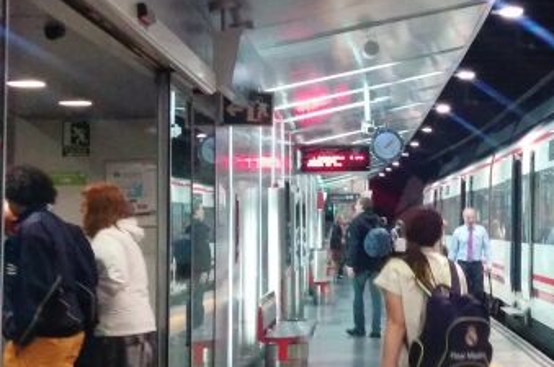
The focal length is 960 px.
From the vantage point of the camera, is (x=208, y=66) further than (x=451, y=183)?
No

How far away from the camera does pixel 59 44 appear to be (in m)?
5.77

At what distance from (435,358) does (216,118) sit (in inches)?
150

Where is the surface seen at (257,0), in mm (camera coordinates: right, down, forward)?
(-141, -1375, 7409)

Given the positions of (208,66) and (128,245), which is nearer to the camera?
(128,245)

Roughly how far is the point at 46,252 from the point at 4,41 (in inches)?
60.7

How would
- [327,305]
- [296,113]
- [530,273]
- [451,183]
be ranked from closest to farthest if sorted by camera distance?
1. [530,273]
2. [296,113]
3. [327,305]
4. [451,183]

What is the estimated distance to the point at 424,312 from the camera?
13.9 ft

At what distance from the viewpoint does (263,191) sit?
1131cm

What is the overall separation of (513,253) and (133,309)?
958cm

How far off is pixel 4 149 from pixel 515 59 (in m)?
14.3

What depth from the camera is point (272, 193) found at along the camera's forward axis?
12.3 m

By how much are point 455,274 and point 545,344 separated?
320 inches

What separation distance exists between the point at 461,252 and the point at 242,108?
6.33m

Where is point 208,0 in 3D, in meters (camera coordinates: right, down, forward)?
(-0.50, -1.34, 7.26)

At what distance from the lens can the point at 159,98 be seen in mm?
5634

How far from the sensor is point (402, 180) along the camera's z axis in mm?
54662

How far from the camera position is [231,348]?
8475mm

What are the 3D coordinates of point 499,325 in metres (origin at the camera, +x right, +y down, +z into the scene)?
(3.32, 2.12, 14.09)

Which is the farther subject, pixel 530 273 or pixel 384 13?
pixel 530 273

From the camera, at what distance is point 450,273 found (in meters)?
4.34

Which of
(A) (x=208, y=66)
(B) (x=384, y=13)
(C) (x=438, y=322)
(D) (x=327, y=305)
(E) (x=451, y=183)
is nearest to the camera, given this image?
(C) (x=438, y=322)

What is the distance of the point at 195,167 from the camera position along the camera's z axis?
652 centimetres
